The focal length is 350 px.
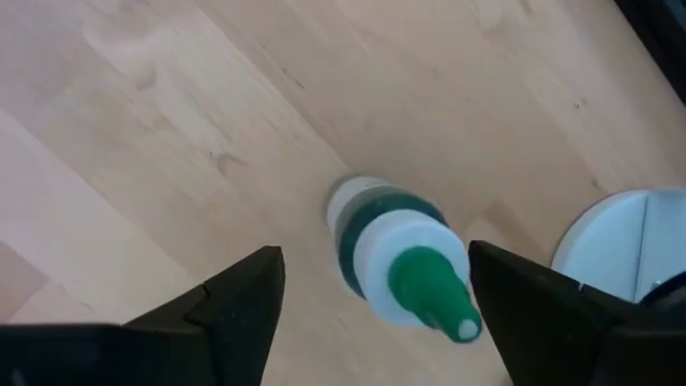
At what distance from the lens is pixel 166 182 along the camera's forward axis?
168mm

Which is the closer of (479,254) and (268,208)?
(479,254)

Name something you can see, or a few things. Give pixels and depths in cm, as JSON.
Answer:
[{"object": "green-capped bottle", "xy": [402, 263], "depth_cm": 9.2}]

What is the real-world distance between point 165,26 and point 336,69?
0.082m

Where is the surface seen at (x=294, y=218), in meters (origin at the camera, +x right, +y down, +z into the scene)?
(-0.024, 0.012, 0.177)

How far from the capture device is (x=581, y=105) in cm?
19.0

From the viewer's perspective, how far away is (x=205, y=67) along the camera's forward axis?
0.540 ft

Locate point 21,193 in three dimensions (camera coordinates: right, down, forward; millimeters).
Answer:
(-149, 0, 161)

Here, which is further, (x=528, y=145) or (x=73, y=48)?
(x=528, y=145)

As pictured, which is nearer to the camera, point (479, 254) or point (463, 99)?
point (479, 254)

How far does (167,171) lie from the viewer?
168 millimetres

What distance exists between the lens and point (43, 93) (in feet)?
0.516

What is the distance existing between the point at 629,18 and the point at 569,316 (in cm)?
20.1

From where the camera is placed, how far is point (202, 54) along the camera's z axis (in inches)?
6.45

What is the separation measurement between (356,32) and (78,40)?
12.8 centimetres

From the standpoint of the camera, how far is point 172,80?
163 mm

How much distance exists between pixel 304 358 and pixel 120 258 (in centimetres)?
10.6

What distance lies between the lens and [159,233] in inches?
6.71
